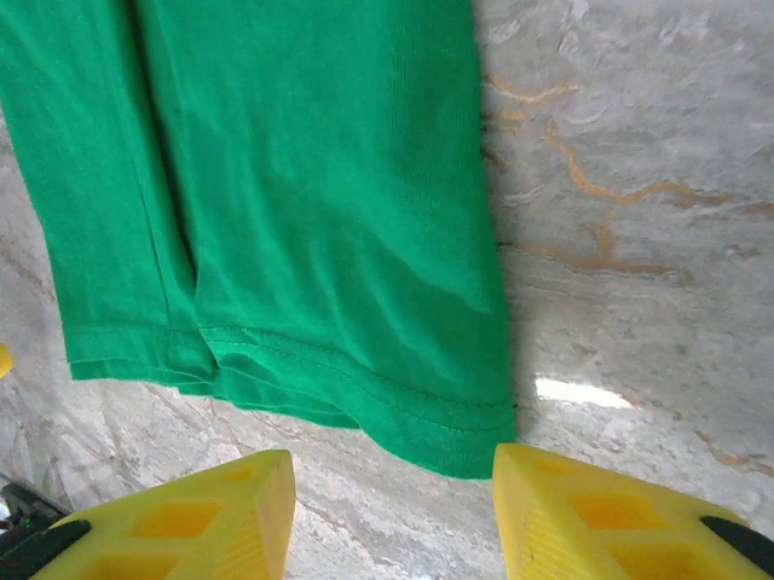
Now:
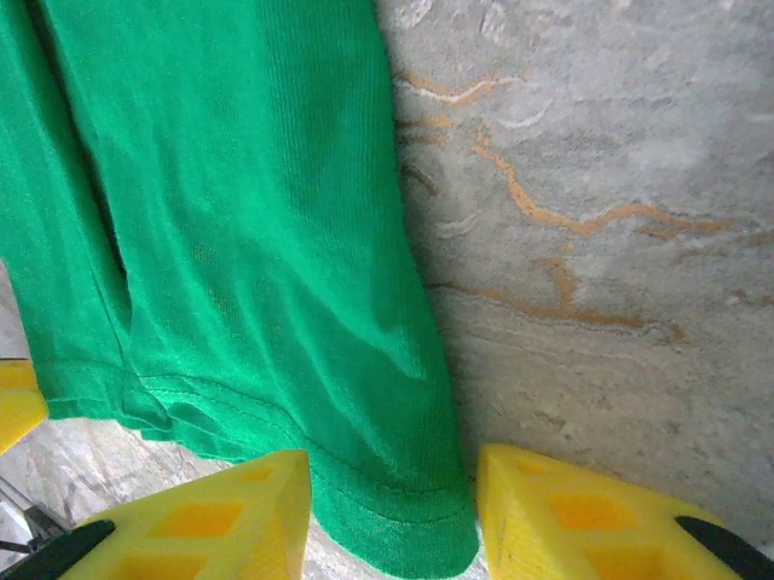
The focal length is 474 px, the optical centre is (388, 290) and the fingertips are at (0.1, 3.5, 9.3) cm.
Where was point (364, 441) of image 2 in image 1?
[432, 367]
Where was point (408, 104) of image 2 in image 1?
[490, 101]
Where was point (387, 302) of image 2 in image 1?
[468, 252]
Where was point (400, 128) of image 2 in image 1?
[483, 119]
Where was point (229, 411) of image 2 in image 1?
[286, 358]
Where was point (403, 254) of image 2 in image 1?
[483, 215]
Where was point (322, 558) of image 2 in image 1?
[355, 495]
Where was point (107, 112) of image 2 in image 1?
[197, 91]
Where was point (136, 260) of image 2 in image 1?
[212, 222]
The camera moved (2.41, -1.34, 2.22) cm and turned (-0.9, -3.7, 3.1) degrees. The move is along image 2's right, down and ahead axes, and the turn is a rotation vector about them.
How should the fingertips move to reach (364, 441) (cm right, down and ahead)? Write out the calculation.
Match in image 1: (432, 367)
Lens distortion: small
Corrected for the turn = (432, 367) rotated by (0.9, 3.7, -3.1) degrees = (467, 357)
Shift in x = 467 - 364 = 103 px
Pixels from centre = 467 - 388 = 79 px
Depth = (focal length × move right - pixels from centre × move ahead) / shift = (474 × 2.41 - 79 × 2.22) / 103 = (1142.34 - 175.38) / 103 = 966.96 / 103 = 9.4 cm
Right of the camera = (x - centre x) × depth / focal length = (364 - 388) × 9.4 / 474 = -0.5 cm
Down from the camera = (y - centre y) × depth / focal length = (441 - 290) × 9.4 / 474 = 3.0 cm
From the fingertips = (right, down, depth) - fingertips = (-0.5, 3.0, 9.4) - (0.1, 3.5, 9.3) = (-0.6, -0.5, 0.1) cm
Would the fingertips close on that exact spot? yes
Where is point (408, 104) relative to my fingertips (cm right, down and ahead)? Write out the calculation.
Match in image 1: (490, 101)
Lens distortion: small
Corrected for the turn = (490, 101) rotated by (0.9, 3.7, -3.1) degrees = (512, 83)
Shift in x = 512 - 408 = 104 px
Pixels from centre = 512 - 388 = 124 px
Depth = (focal length × move right - pixels from centre × move ahead) / shift = (474 × 2.41 - 124 × 2.22) / 104 = (1142.34 - 275.28) / 104 = 867.06 / 104 = 8.3 cm
Right of the camera = (x - centre x) × depth / focal length = (408 - 388) × 8.3 / 474 = 0.4 cm
Down from the camera = (y - centre y) × depth / focal length = (104 - 290) × 8.3 / 474 = -3.3 cm
From the fingertips = (right, down, depth) - fingertips = (0.4, -3.3, 8.3) - (0.1, 3.5, 9.3) = (0.3, -6.8, -1.0) cm
Would the fingertips close on that exact spot? no
